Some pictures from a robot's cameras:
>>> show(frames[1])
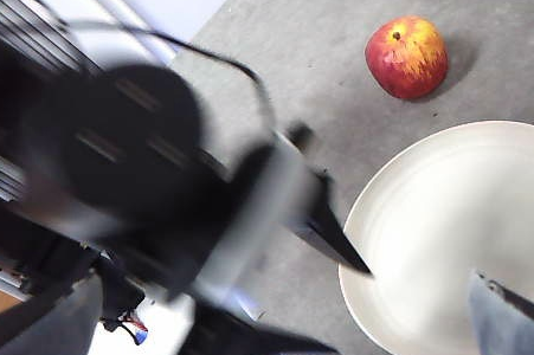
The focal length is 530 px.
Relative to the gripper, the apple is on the right.
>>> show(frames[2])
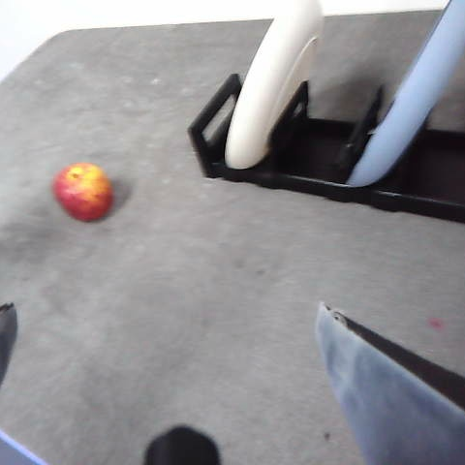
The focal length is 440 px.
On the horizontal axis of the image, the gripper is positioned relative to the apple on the right.
